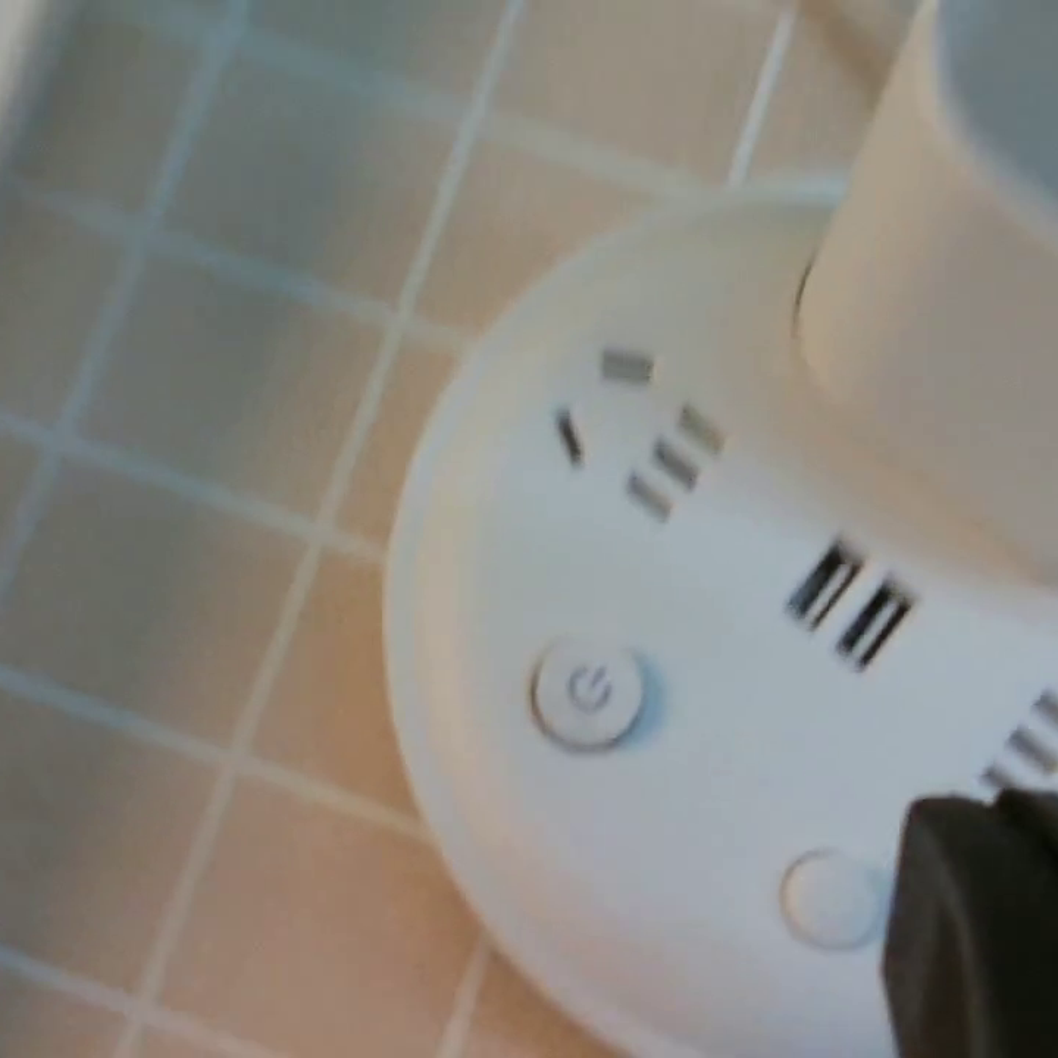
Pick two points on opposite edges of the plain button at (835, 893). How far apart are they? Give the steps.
True span ≈ 1.2 cm
Endpoints: (811, 943), (853, 859)
Apparent span = sqrt((853 - 811)^2 + (943 - 859)^2) = 94 px
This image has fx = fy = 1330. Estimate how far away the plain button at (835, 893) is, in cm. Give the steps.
Depth = focal length * true span / apparent span = 1330 * 1.2 / 94 = 17.0 cm
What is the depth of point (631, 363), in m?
0.189
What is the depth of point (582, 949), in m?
0.177
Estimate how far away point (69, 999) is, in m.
0.205
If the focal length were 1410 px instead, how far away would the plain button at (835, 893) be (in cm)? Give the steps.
Depth = focal length * true span / apparent span = 1410 * 1.2 / 94 = 18.0 cm
